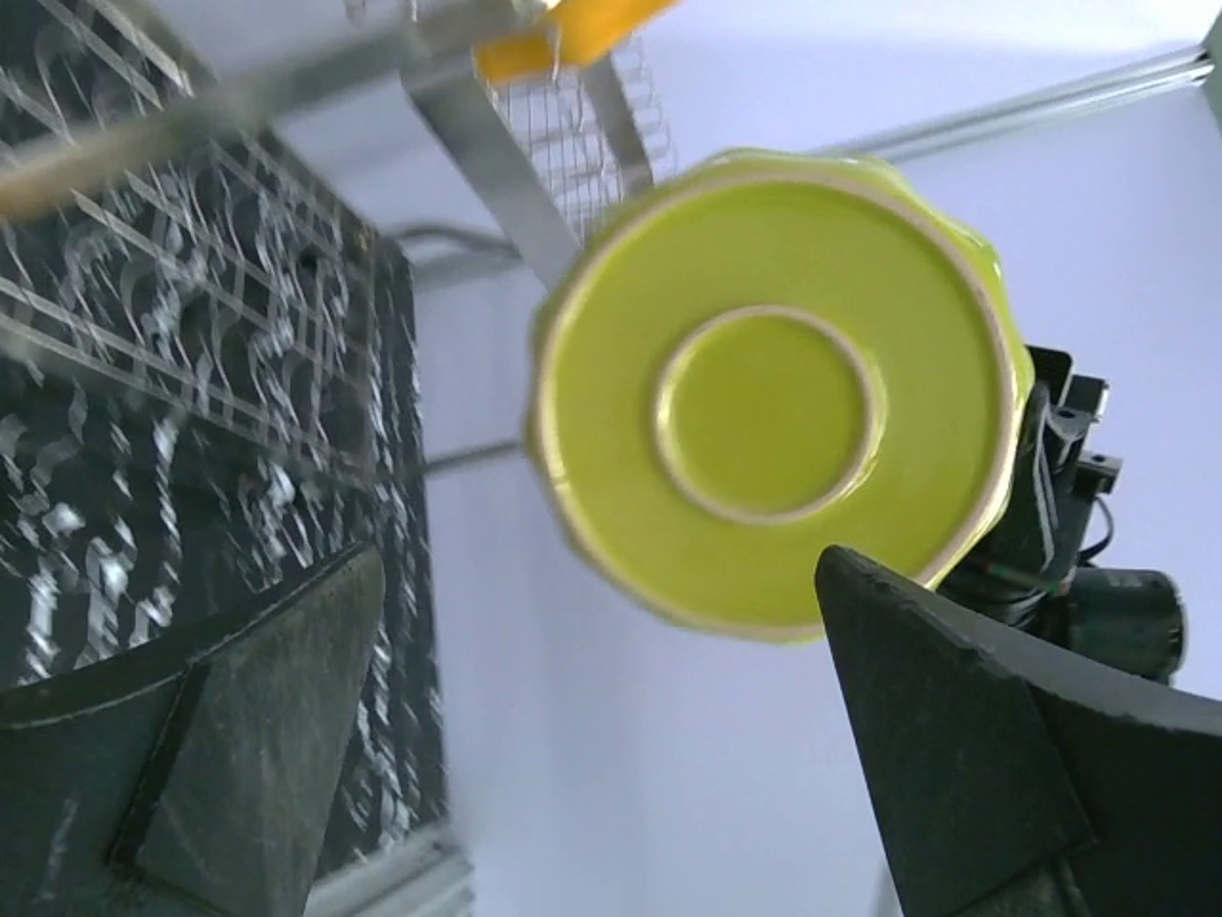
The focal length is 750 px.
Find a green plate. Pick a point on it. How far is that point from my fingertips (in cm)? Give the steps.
Where the fingertips would meet: pixel (604, 562), depth ≈ 14.9 cm
Green plate: pixel (783, 363), depth ≈ 26.1 cm
Forward = object depth - fingertip depth = 26.1 - 14.9 = 11.2 cm
Right of the fingertips ≈ 6.2 cm
Down from the fingertips ≈ -5.5 cm
Straight-line distance = √(forward² + right² + down²) = √(11.2² + 6.2² + (-5.5)²) = 13.9 cm
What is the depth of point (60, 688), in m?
0.076
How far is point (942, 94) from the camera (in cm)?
82.1
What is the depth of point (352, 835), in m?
0.676
